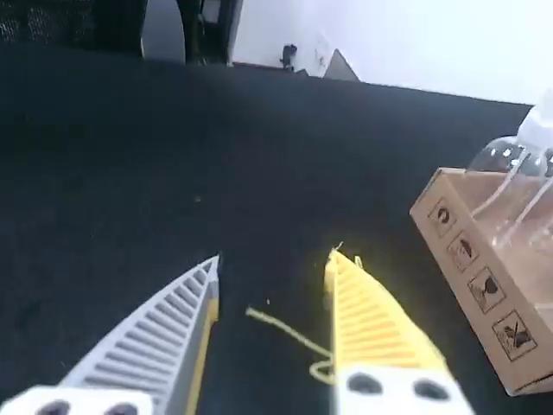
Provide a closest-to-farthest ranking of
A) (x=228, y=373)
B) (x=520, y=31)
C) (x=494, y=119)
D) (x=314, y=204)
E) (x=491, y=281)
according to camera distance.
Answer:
1. (x=228, y=373)
2. (x=491, y=281)
3. (x=314, y=204)
4. (x=494, y=119)
5. (x=520, y=31)

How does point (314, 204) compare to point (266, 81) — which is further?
point (266, 81)

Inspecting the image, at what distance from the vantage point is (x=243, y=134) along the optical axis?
13.80 inches

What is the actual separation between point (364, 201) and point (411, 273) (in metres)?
0.073

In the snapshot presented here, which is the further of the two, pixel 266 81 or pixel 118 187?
pixel 266 81

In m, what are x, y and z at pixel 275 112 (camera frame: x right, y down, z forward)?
(0.009, -0.089, 0.388)

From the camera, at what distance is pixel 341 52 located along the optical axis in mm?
1405

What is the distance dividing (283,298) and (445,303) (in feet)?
0.395

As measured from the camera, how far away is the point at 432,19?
3.218 feet

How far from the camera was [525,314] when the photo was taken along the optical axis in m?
0.228

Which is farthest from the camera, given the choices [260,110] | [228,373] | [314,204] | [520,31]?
[520,31]

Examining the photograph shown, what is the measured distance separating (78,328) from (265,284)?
0.108m

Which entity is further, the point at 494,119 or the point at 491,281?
the point at 494,119

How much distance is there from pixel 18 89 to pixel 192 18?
1591 millimetres

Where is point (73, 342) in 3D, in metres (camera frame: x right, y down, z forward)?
(-0.096, 0.069, 0.195)

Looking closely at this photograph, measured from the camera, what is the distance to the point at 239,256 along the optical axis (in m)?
0.259

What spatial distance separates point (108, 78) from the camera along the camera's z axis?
13.91 inches

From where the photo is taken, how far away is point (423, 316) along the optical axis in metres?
0.265

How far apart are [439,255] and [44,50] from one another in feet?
1.253

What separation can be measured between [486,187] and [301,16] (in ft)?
5.215

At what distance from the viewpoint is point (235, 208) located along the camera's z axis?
0.940 ft

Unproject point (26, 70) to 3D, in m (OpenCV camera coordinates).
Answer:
(-0.202, -0.111, 0.330)

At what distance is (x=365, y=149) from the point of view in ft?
1.269
